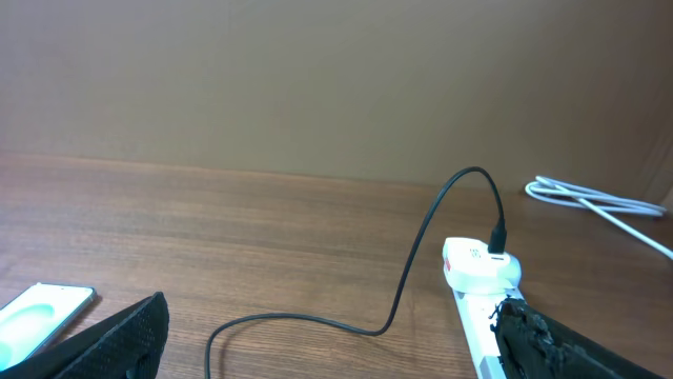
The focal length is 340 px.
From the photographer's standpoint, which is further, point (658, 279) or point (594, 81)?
point (594, 81)

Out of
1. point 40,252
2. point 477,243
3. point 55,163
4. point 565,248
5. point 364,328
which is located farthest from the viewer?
point 55,163

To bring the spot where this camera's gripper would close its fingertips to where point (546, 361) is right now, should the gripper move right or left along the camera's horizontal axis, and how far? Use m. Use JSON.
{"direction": "right", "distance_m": 0.047}

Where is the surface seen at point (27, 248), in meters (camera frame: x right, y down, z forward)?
(-0.368, 0.073, 0.407)

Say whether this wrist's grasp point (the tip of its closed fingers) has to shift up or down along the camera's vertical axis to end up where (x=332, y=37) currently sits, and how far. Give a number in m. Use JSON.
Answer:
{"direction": "up", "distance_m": 0.274}

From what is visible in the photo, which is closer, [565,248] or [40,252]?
[40,252]

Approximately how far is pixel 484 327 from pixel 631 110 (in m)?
0.496

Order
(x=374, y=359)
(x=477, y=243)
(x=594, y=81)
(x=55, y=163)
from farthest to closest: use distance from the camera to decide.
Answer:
(x=55, y=163) → (x=594, y=81) → (x=477, y=243) → (x=374, y=359)

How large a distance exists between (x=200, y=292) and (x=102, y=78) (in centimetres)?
47.1

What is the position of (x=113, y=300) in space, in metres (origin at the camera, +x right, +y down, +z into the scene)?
(-0.221, 0.112, 0.339)

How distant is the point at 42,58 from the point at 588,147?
3.152 ft

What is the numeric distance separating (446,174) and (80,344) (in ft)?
2.041

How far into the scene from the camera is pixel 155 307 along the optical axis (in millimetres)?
88

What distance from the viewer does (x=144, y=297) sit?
1.134 feet

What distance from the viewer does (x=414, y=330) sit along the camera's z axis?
1.069 feet

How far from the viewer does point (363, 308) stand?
0.347 metres

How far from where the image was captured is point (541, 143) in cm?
58.7

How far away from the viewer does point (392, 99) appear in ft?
1.887

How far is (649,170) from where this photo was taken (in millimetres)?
589

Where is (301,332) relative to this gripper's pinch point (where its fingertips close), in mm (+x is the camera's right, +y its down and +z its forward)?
(-29, 99, 223)

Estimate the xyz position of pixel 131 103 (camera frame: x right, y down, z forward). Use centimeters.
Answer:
(-36.4, -15.4, 61.3)

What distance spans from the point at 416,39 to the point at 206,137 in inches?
15.85

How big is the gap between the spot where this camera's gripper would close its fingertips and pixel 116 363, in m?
0.052

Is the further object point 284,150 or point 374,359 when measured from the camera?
point 284,150

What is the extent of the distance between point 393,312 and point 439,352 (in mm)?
54

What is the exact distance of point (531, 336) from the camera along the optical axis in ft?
0.259

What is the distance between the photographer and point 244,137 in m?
0.626
